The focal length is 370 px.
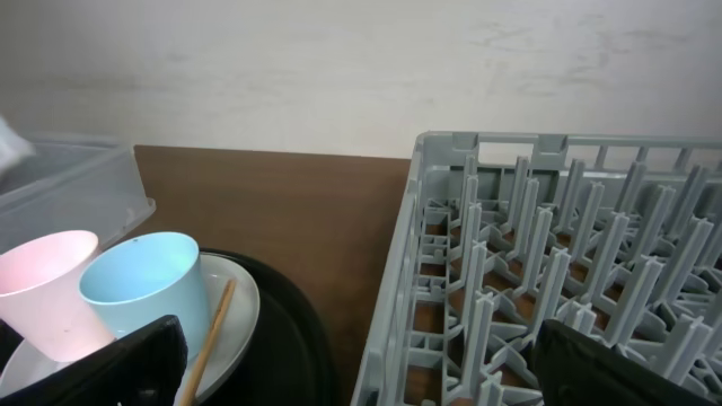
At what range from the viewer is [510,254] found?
14.56 inches

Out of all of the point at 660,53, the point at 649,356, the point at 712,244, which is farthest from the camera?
the point at 660,53

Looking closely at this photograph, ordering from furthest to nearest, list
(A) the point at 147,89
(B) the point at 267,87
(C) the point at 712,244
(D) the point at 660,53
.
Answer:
(A) the point at 147,89 → (B) the point at 267,87 → (D) the point at 660,53 → (C) the point at 712,244

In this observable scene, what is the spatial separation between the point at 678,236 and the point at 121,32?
2.882 ft

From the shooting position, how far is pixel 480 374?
0.241m

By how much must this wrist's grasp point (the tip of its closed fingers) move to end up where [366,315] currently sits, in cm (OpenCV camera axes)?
(0.8, 6.7, 23.3)

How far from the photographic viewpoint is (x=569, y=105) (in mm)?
523

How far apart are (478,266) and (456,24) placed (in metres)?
0.388

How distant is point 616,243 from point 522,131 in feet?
0.992

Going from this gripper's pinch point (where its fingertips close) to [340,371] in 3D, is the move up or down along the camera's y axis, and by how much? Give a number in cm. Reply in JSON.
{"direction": "down", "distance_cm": 9.4}

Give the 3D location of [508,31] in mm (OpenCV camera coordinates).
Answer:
(207, -235, 500)

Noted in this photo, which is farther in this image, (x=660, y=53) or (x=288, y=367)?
(x=660, y=53)

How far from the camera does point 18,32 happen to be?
711mm

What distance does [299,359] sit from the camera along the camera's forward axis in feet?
0.924

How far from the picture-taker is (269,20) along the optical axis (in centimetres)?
57.8

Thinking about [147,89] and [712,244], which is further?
[147,89]

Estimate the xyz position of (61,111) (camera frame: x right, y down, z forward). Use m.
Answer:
(-0.636, -0.195, 0.777)

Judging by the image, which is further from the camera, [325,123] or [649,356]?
[325,123]

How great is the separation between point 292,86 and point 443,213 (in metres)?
0.349

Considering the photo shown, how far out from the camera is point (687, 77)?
1.544ft

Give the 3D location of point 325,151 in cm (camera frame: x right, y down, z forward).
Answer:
(-5.8, -9.0, 66.1)

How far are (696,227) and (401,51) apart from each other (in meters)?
0.415

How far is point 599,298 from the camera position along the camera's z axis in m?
0.307

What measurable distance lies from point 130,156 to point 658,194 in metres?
0.559

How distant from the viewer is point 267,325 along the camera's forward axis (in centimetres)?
31.3

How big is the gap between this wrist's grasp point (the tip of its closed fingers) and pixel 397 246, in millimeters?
151

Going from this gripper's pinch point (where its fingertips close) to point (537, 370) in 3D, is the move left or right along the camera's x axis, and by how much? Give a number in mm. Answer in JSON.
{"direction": "right", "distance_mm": 46}
